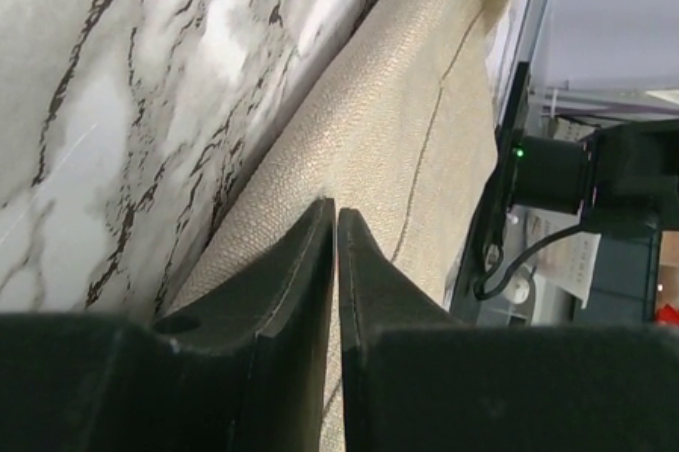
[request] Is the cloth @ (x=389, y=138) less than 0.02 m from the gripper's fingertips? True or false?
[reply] false
